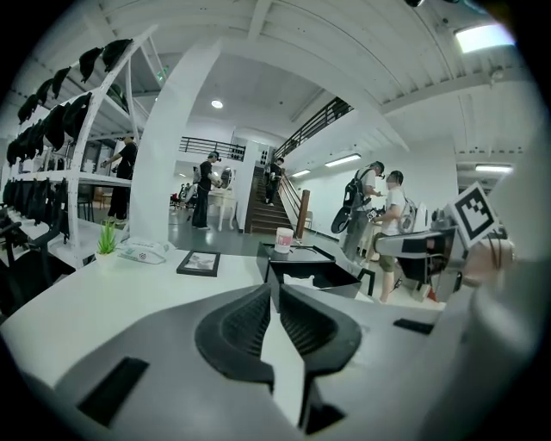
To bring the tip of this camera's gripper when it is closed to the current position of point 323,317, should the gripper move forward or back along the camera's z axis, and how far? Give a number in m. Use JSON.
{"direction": "back", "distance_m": 0.052}

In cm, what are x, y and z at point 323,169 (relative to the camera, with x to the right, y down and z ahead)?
(167.3, -178.5, 417.7)

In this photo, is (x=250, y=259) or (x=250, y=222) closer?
(x=250, y=259)

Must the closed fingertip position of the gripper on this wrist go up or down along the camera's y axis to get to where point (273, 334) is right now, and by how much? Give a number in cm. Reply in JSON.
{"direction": "down", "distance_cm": 14.9}

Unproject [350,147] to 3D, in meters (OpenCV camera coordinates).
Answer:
(1.939, -1.869, 2.793)

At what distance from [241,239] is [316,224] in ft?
9.052

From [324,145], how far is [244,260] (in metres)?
3.641

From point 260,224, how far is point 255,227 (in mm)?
255

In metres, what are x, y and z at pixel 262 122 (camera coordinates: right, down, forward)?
(-0.584, -4.494, 5.117)

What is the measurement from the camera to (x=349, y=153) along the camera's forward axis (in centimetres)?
306.2

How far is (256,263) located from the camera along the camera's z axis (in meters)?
0.471

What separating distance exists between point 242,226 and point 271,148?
14.899 ft

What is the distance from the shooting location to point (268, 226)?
11.426 ft

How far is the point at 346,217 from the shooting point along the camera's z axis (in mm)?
1710

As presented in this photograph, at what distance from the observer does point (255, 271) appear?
408 mm

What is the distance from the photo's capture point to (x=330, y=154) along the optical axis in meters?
3.434

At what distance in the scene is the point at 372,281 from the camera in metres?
0.815

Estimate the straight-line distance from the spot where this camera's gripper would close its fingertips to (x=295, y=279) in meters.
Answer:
0.248

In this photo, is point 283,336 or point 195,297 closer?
point 283,336

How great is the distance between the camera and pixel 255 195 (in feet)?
9.414

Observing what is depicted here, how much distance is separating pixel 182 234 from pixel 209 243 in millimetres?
663

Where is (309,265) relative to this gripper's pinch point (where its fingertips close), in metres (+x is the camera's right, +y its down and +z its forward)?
(0.101, 0.089, 0.282)

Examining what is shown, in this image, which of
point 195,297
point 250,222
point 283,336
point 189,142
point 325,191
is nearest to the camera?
point 283,336

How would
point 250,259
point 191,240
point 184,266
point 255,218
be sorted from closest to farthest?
point 184,266 < point 250,259 < point 191,240 < point 255,218

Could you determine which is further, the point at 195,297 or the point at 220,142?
the point at 220,142

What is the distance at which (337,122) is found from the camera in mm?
2239

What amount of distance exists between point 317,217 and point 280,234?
4.139 metres
